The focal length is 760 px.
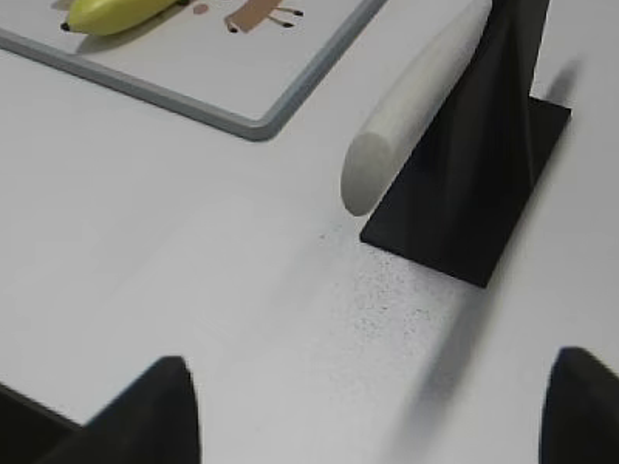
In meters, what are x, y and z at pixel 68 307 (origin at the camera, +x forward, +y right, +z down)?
(0.419, -0.127, 0.040)

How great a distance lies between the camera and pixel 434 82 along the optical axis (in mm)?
296

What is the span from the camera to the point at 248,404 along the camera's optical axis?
0.374m

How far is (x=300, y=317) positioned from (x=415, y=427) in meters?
0.086

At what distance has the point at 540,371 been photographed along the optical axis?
0.372 metres

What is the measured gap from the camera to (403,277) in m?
0.414

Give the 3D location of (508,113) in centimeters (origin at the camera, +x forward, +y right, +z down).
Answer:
(40.7, 10.8, -6.5)

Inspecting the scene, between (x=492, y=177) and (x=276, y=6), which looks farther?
(x=276, y=6)

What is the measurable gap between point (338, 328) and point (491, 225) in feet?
0.357

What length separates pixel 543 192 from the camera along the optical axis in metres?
0.446

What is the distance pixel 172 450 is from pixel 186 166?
0.384 metres

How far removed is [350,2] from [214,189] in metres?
0.197

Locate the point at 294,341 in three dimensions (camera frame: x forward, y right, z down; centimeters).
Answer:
(39.4, -0.8, 5.7)

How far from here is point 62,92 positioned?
1.732 ft

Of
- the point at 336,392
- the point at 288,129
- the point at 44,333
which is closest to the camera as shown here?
the point at 336,392

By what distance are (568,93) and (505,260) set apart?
150 millimetres

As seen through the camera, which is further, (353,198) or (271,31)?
(271,31)

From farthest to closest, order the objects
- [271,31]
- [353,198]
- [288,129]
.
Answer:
[271,31] → [288,129] → [353,198]

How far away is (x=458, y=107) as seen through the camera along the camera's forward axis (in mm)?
334

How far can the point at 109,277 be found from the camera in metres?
0.429

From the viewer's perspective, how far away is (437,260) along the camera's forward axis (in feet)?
1.359

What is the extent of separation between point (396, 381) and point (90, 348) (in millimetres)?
158
